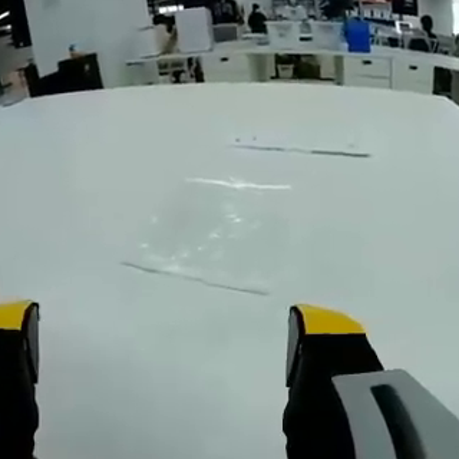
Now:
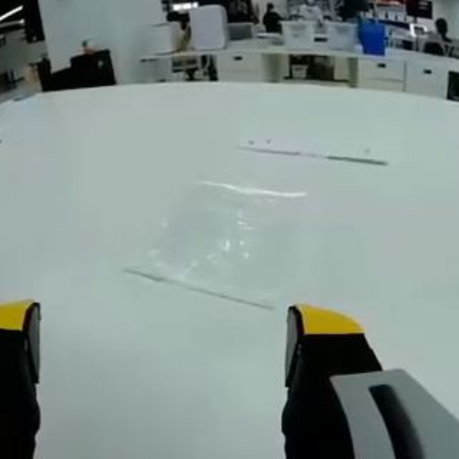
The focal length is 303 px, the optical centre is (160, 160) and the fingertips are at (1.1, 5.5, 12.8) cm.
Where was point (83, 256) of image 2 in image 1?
[78, 251]
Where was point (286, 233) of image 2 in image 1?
[276, 225]
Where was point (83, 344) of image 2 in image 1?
[82, 336]
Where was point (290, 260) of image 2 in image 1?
[281, 250]
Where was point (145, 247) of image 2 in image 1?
[138, 241]
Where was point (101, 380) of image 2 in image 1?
[101, 370]
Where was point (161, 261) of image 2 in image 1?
[155, 254]
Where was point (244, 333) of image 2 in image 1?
[239, 322]
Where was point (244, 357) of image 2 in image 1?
[240, 345]
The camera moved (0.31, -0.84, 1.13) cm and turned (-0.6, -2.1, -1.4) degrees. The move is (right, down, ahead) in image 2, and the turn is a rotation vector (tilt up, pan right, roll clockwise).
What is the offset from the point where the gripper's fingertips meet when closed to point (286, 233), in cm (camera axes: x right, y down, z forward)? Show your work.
In image 1: (276, 225)
Lens distortion: too large to triangulate
Depth ≈ 33.9 cm
Right of the camera ≈ 15.3 cm
Down from the camera ≈ 8.9 cm
Offset = (right, down, depth) − fingertips = (15.3, 8.9, 33.9) − (1.1, 5.5, 12.8) = (14.2, 3.4, 21.1) cm
If I closed now, would that point be between the fingertips? no
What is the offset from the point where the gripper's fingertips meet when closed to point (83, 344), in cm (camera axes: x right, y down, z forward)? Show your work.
In image 1: (82, 336)
Lens distortion: too large to triangulate
Depth ≈ 23.5 cm
Right of the camera ≈ -7.0 cm
Down from the camera ≈ 17.0 cm
Offset = (right, down, depth) − fingertips = (-7.0, 17.0, 23.5) − (1.1, 5.5, 12.8) = (-8.1, 11.5, 10.7) cm
If I closed now, would that point be between the fingertips? no
